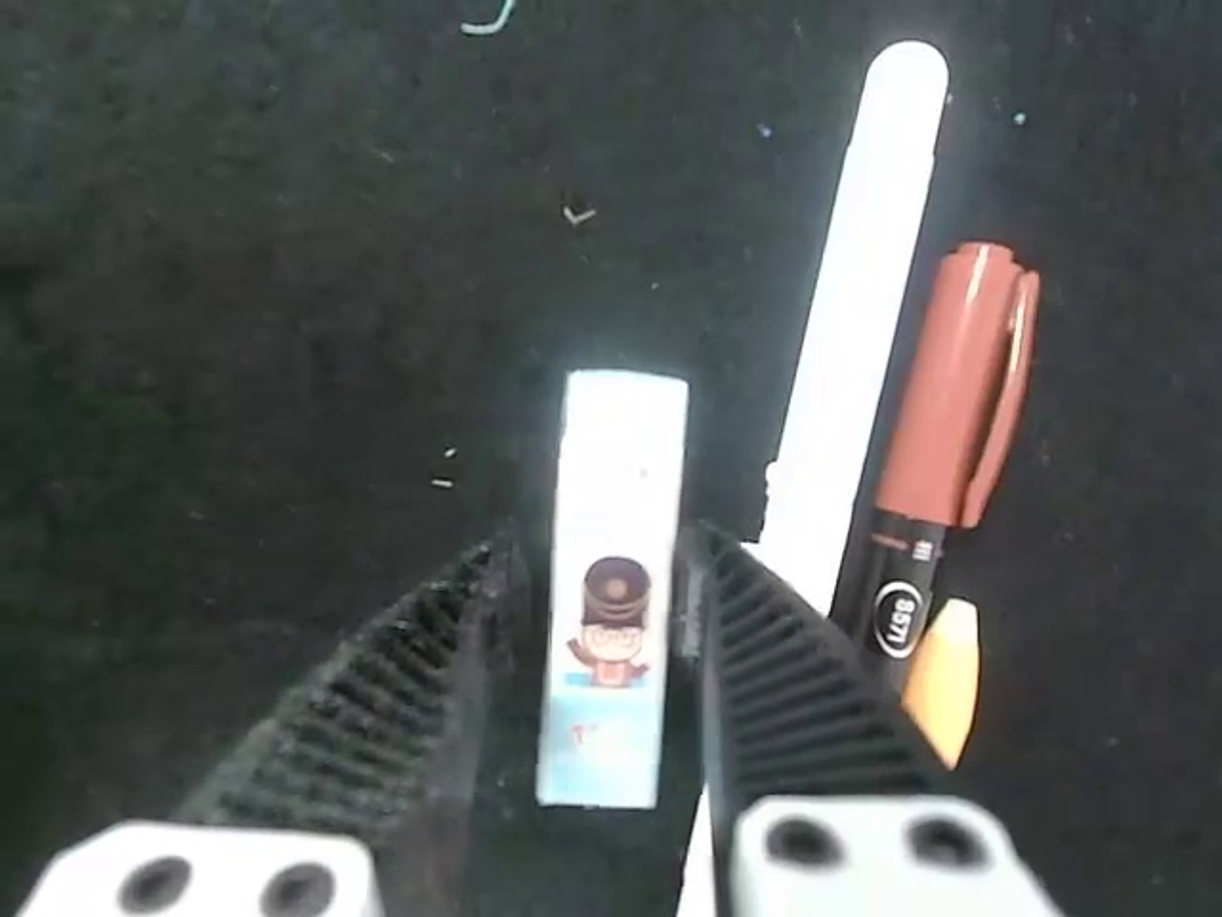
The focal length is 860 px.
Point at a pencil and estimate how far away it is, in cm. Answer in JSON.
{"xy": [944, 682], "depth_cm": 13.5}
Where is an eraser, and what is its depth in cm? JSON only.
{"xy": [625, 419], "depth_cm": 11.5}
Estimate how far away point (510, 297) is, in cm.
12.9
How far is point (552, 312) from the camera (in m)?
0.130
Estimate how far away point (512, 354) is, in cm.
13.0
